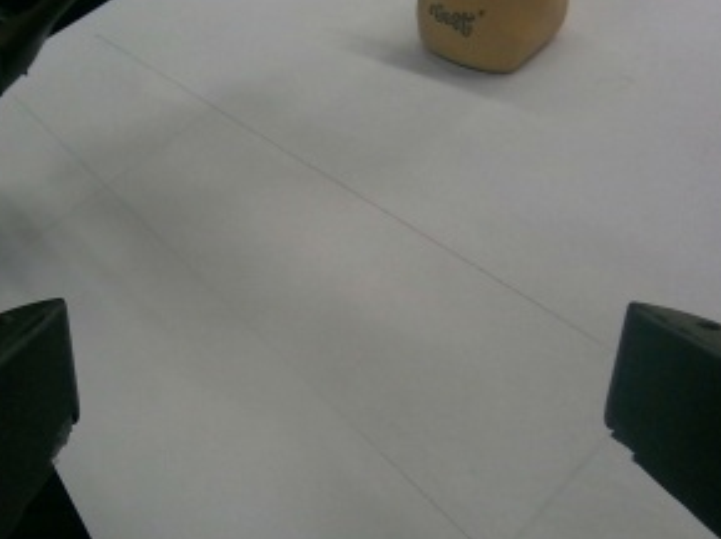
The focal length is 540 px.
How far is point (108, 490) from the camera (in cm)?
23.3
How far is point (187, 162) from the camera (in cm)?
34.8
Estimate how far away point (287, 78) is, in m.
0.373
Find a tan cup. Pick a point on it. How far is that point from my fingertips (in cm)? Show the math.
Where the fingertips would meet: at (332, 321), depth ≈ 11.2 cm
Tan cup: at (486, 31), depth ≈ 29.6 cm
Forward = object depth − fingertip depth = 29.6 − 11.2 = 18.4 cm
Right of the fingertips ≈ 9.9 cm
Down from the fingertips ≈ -14.9 cm
Distance = √(forward² + right² + down²) = √(18.4² + 9.9² + (-14.9)²) = 25.7 cm
